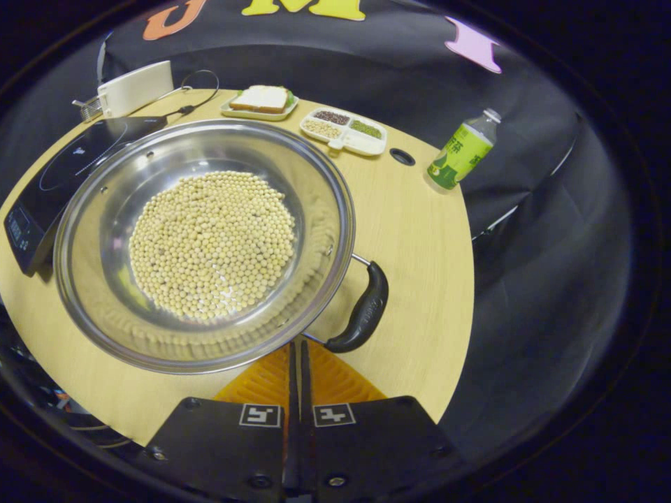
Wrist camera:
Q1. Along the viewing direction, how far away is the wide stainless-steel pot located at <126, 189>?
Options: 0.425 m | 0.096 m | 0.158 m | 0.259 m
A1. 0.158 m

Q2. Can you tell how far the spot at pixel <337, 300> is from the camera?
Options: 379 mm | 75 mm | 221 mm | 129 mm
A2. 221 mm

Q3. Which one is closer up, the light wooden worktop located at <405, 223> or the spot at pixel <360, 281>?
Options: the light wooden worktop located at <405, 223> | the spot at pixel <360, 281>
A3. the spot at pixel <360, 281>

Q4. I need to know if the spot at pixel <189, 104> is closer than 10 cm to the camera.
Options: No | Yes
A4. No

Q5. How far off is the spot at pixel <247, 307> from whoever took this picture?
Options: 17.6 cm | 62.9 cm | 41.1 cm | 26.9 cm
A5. 17.6 cm

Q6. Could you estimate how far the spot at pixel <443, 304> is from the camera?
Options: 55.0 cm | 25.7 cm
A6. 25.7 cm

